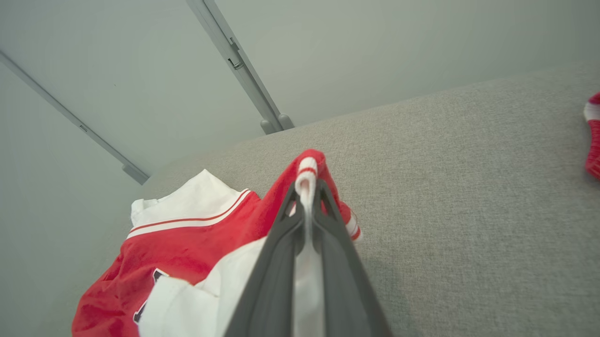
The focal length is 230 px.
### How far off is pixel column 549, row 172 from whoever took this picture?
Pixel column 549, row 172 sits about 16.4 centimeters away.

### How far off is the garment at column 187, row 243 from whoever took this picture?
The garment at column 187, row 243 sits about 22.9 centimeters away.

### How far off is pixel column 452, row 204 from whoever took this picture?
Pixel column 452, row 204 sits about 17.9 centimeters away.

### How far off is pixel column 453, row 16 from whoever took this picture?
Pixel column 453, row 16 sits about 43.4 centimeters away.

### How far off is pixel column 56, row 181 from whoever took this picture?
Pixel column 56, row 181 sits about 90.3 centimeters away.

